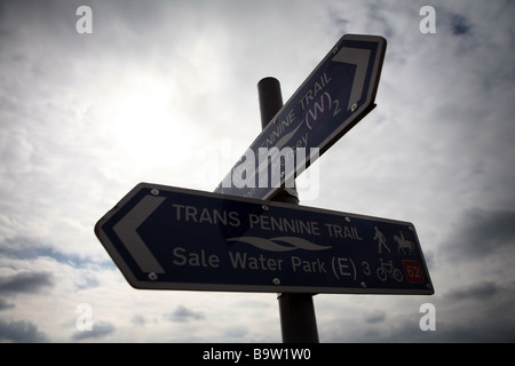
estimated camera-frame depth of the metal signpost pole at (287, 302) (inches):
36.9
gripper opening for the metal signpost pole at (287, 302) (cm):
6.9
